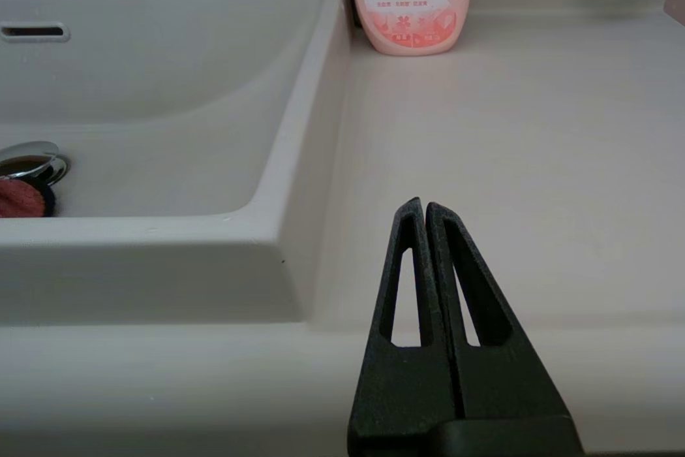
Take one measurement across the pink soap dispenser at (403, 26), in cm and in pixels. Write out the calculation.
Physical span ≈ 9.3 cm
Endpoints: (363, 26), (462, 26)
Span in pixels = 462 − 363 = 99 px
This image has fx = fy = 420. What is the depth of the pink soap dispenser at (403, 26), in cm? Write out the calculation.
Depth = focal length × physical span ÷ span in pixels = 420 × 9.3 ÷ 99 = 39.5 cm
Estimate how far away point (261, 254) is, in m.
0.170
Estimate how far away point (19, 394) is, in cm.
17.6
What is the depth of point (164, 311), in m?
0.192
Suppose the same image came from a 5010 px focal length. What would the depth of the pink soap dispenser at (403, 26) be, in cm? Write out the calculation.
Depth = focal length × physical span ÷ span in pixels = 5010 × 9.3 ÷ 99 = 470.6 cm
